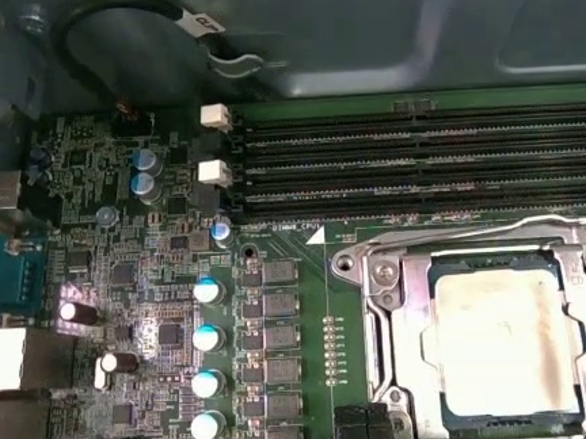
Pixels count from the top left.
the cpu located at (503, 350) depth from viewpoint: 0.159 m.
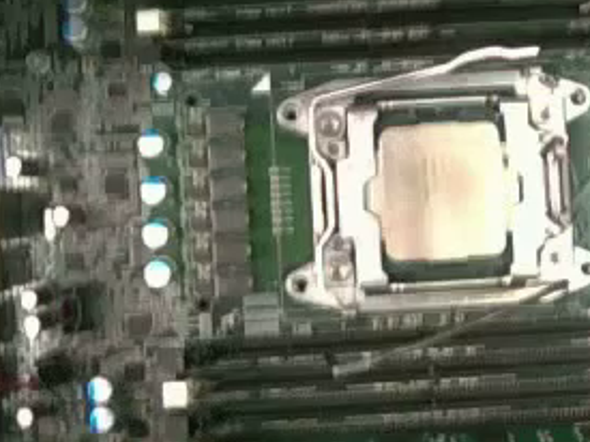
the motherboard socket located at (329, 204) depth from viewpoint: 0.323 m.
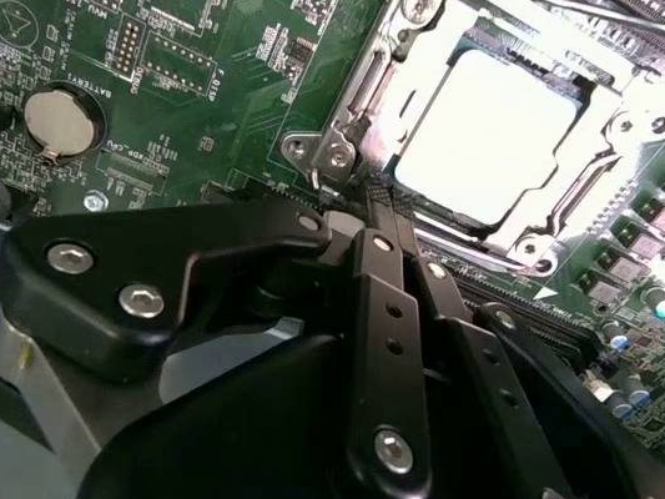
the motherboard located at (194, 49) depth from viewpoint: 0.139 m.
